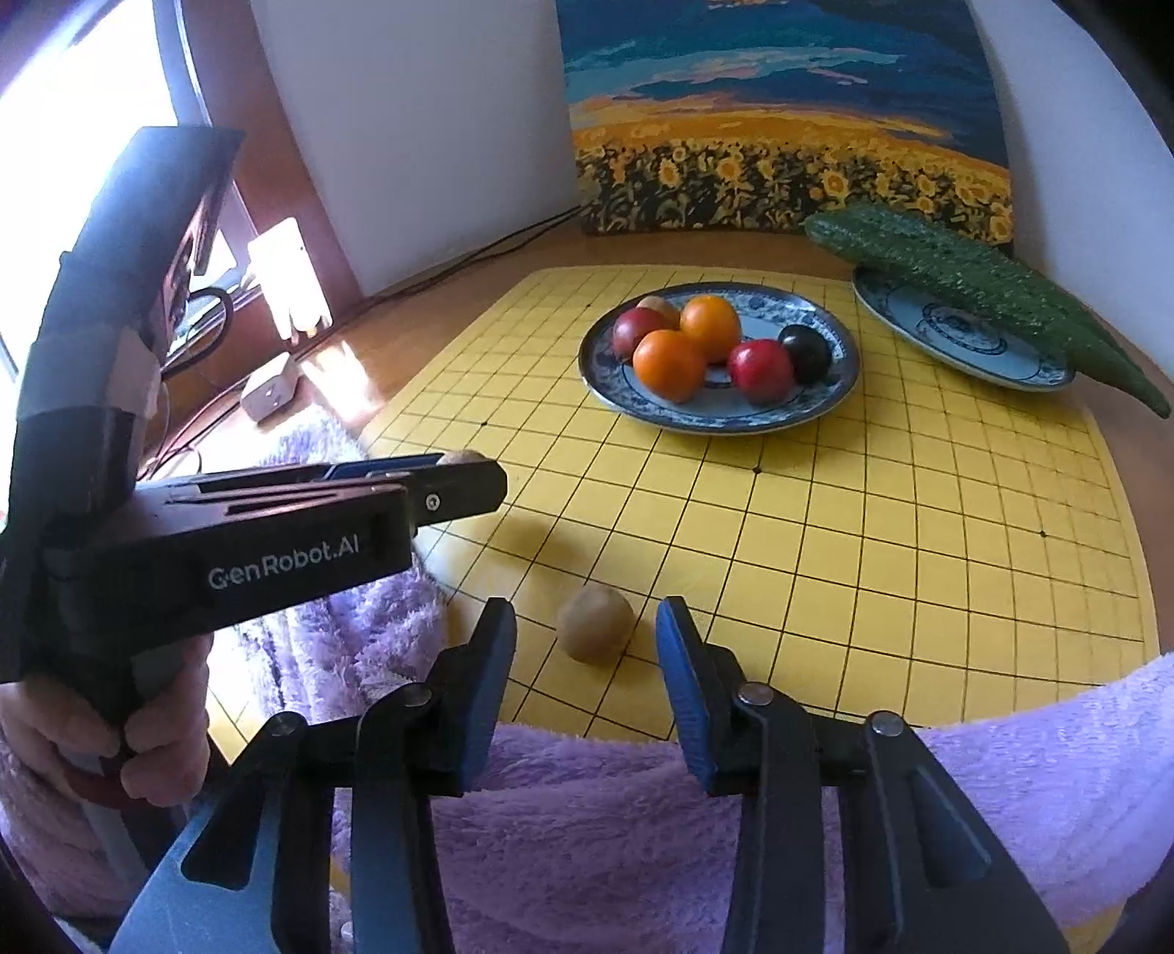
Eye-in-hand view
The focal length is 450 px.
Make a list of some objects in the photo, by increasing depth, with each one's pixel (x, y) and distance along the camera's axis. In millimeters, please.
1. brown round fruit: [596, 624]; 127 mm
2. red fruit: [762, 370]; 179 mm
3. orange fruit: [668, 362]; 189 mm
4. blue patterned plate: [719, 408]; 200 mm
5. orange fruit: [710, 321]; 203 mm
6. red fruit: [629, 329]; 212 mm
7. white power adapter: [274, 384]; 331 mm

